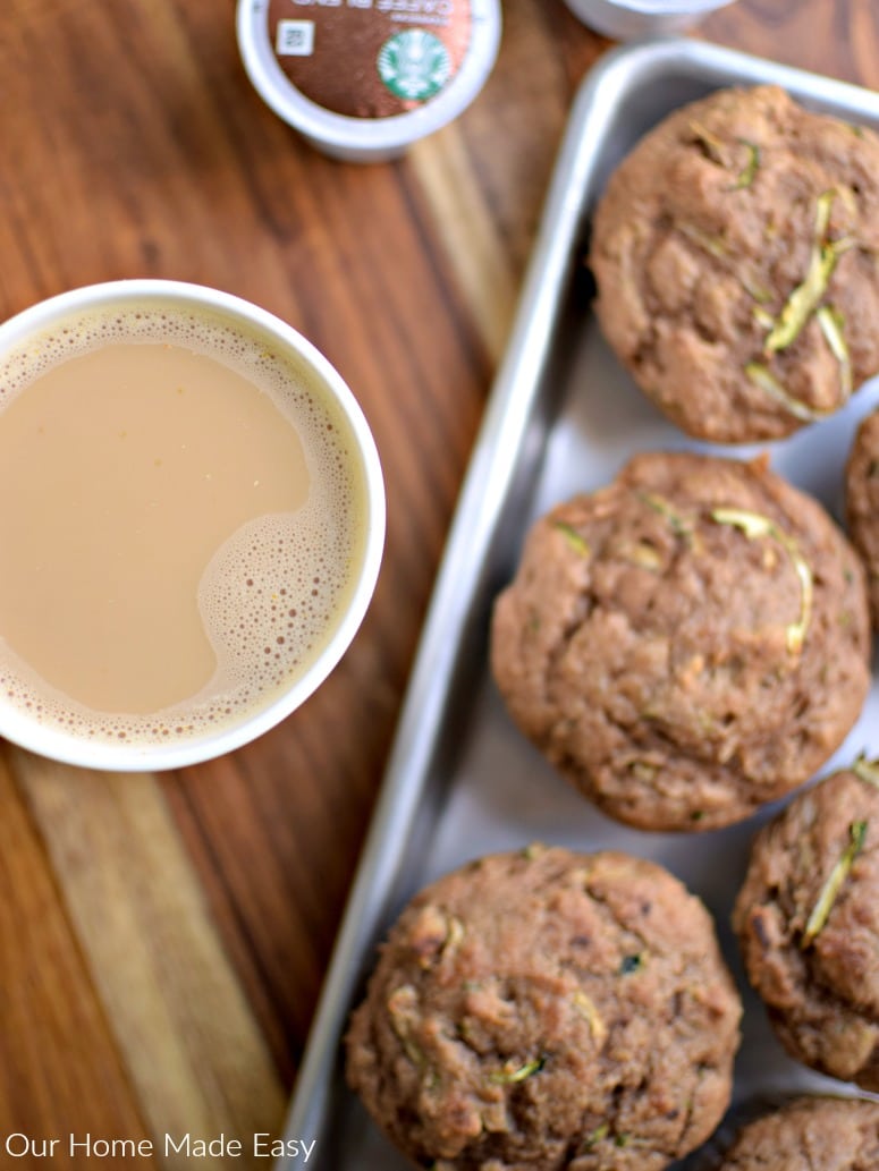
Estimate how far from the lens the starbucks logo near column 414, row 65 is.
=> Measured from the camera, the starbucks logo near column 414, row 65 is 0.333 metres away.
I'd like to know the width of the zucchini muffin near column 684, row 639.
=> For the zucchini muffin near column 684, row 639, the width is 0.071 metres.
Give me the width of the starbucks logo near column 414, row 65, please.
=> A gripper closing on the starbucks logo near column 414, row 65 needs an opening of about 0.014 metres.
